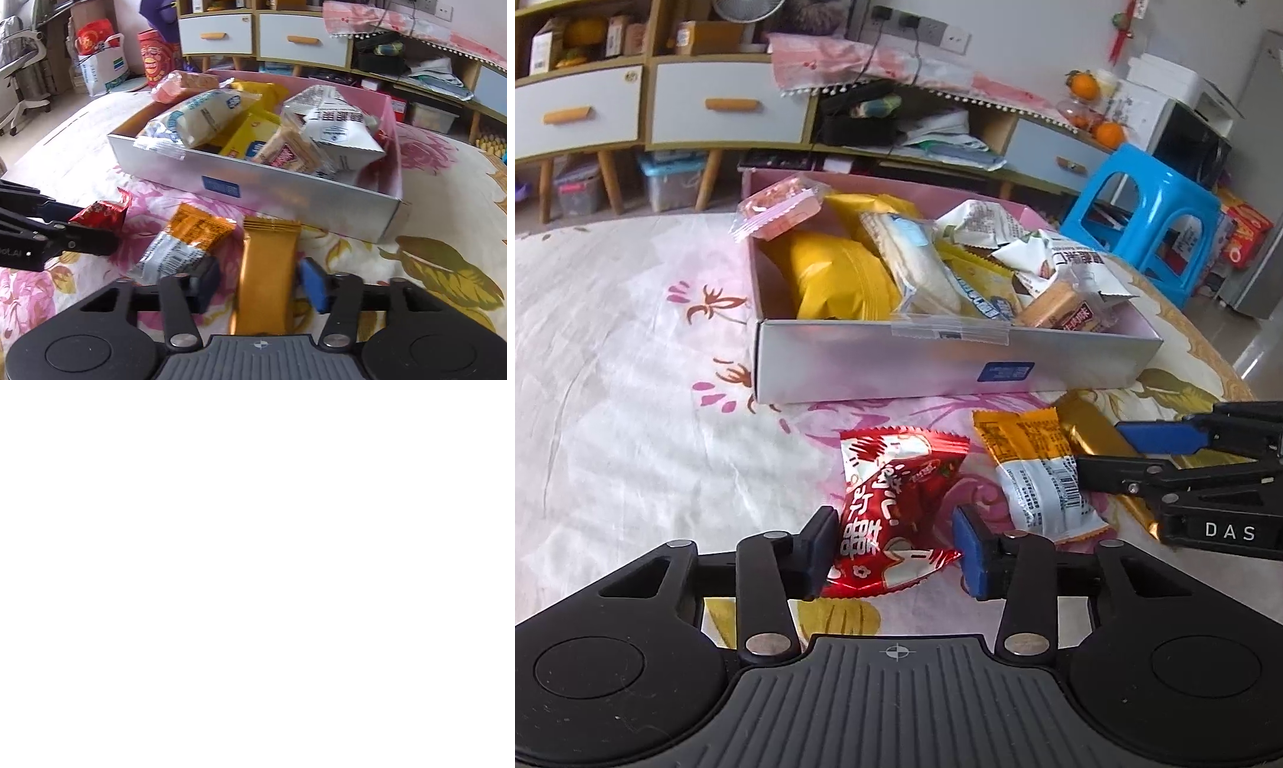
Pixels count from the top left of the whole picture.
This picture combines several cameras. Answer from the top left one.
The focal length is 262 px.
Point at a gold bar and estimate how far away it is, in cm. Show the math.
Position in the image: (266, 277)
Edges: (239, 274), (293, 281)
Apparent size = √((293 − 239)² + (281 − 274)²) = 54 px
Actual size ≈ 2.8 cm
Depth = focal length × actual size ÷ apparent size = 262 × 2.8 ÷ 54 = 13.6 cm
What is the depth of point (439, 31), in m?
0.670
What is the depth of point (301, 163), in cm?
16.6
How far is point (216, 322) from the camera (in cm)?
14.0
